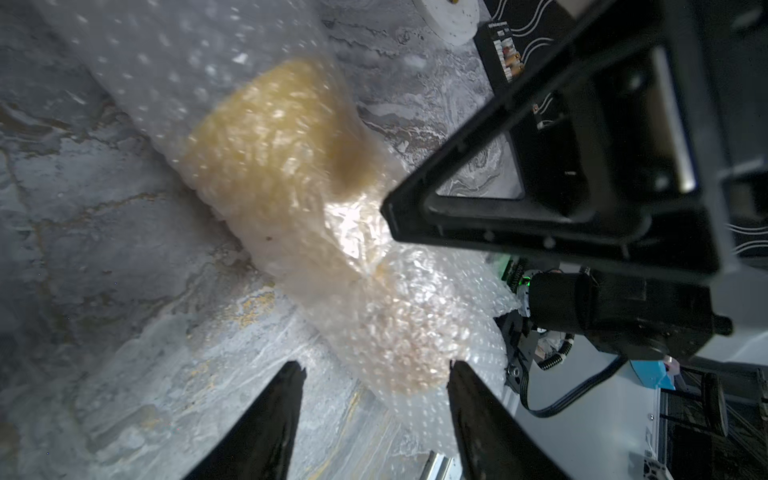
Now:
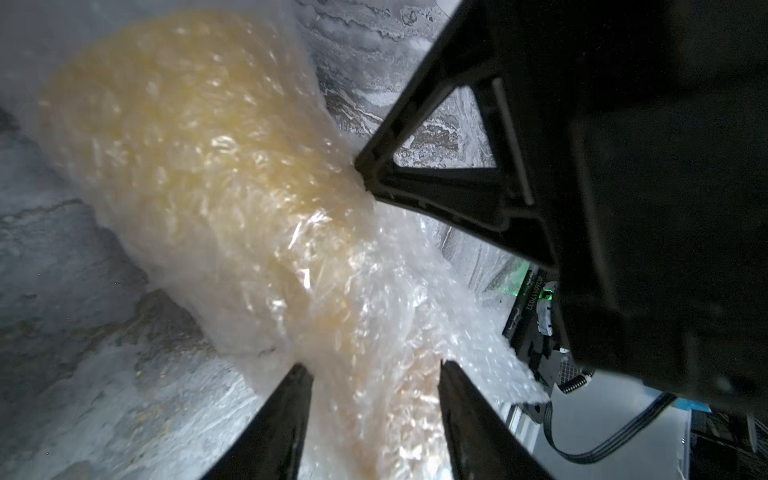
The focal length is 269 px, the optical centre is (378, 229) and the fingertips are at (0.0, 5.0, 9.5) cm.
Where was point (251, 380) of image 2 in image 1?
[277, 346]
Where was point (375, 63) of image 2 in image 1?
[374, 78]
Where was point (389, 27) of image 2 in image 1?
[386, 46]
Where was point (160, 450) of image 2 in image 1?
[207, 399]
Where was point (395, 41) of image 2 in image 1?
[391, 58]
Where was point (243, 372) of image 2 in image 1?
[271, 340]
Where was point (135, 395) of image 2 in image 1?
[187, 354]
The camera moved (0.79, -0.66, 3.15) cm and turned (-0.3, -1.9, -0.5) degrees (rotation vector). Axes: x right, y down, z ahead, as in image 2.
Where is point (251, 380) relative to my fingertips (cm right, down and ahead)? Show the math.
In image 1: (277, 346)
Lens distortion: small
Without the rotation = (277, 346) rotated by (0.3, 1.9, 0.5) degrees = (286, 342)
Parallax in y = 342 − 380 = -38 px
Pixels from centre = 342 − 229 = 113 px
Depth = (focal length × move down − pixels from centre × move ahead) / parallax = (269 × (-0.66) − 113 × 3.15) / (-38) = (-177.54 − 355.95) / (-38) = -533.49 / (-38) = 14.0 cm
Right of the camera ≈ -6.7 cm
Down from the camera ≈ 7.4 cm
From the fingertips = (right, down, depth) − fingertips = (-6.7, 7.4, 14.0) − (0.0, 5.0, 9.5) = (-6.7, 2.4, 4.5) cm
Would closing now pinch that exact spot? no
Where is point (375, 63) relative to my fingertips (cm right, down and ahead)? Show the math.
In image 1: (374, 78)
Lens distortion: small, but non-square pixels can throw off triangulation
Depth by eye ≈ 21.4 cm
Right of the camera ≈ -0.2 cm
Down from the camera ≈ -12.4 cm
From the fingertips = (right, down, depth) − fingertips = (-0.2, -12.4, 21.4) − (0.0, 5.0, 9.5) = (-0.2, -17.4, 11.9) cm
Would closing now pinch that exact spot? no
